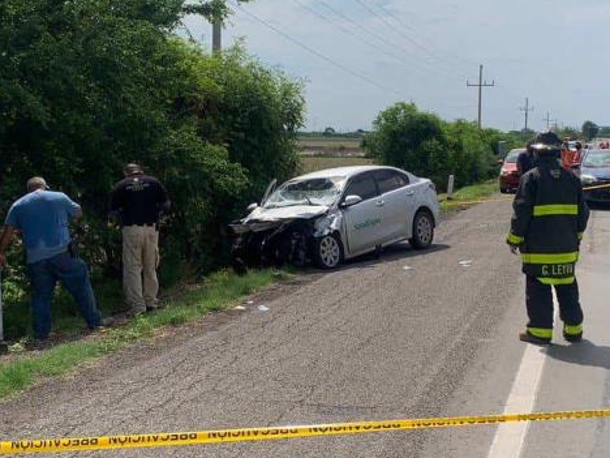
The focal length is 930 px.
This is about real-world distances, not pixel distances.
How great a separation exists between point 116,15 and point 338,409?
339 inches

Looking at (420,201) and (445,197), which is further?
(445,197)

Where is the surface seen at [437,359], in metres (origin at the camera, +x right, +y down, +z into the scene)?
(1.05, 1.03, 7.41)

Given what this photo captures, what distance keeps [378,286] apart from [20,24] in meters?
5.49

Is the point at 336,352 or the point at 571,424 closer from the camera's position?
the point at 571,424

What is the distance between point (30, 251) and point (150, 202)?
6.08 feet

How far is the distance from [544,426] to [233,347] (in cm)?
331

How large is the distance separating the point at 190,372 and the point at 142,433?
1658 millimetres

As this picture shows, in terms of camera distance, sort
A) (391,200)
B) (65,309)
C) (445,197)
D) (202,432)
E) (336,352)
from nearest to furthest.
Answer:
(202,432)
(336,352)
(65,309)
(391,200)
(445,197)

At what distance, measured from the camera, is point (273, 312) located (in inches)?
398

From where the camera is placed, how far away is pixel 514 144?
69.7 metres

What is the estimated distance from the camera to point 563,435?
5457mm

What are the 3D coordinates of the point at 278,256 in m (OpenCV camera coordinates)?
(-0.40, 0.41, 14.12)

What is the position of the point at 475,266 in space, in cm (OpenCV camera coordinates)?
(238, 53, 1302)

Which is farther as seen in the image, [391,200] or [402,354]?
[391,200]

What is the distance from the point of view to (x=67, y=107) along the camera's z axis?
12267mm

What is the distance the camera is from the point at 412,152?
1559 inches

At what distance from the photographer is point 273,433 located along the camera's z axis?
535 cm

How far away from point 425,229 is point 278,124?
4250 mm

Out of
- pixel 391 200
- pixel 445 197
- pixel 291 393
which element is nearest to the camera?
pixel 291 393

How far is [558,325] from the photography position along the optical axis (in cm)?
858

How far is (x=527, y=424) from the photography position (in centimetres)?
567

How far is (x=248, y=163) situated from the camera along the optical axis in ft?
59.8
